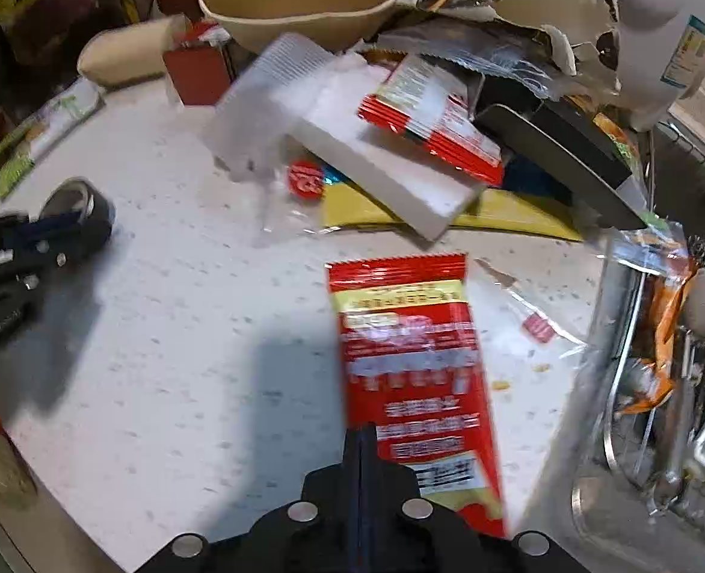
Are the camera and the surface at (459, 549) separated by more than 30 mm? Yep.
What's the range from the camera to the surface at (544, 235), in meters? 0.171
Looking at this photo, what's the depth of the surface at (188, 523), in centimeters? 11.6
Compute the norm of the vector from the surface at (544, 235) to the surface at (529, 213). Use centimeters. 1.4
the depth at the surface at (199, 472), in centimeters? 12.6
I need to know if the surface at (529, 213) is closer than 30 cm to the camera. Yep.
